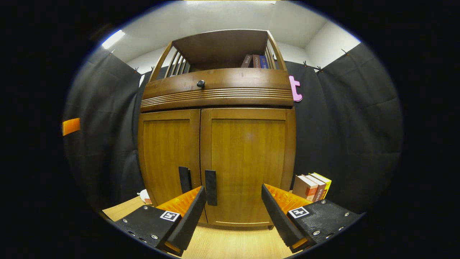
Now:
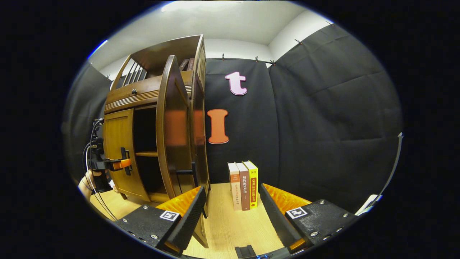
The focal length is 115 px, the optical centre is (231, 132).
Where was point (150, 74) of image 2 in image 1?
[194, 68]
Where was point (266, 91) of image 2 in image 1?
[319, 99]
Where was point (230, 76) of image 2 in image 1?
hidden
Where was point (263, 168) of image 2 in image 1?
hidden
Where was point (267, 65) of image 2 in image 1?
[315, 71]
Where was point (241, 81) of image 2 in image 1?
[296, 86]
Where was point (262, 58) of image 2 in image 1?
[309, 63]
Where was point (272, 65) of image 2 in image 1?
[319, 72]
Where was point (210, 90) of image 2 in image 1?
hidden
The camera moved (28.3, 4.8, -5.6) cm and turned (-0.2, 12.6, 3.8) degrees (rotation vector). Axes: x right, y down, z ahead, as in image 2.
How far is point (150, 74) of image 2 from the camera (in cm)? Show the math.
Same point in image 1: (194, 68)
Lens distortion: too large to triangulate
Depth ≈ 79.9 cm
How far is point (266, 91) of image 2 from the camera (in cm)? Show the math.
Same point in image 1: (319, 99)
Lens distortion: too large to triangulate
Depth ≈ 107.6 cm
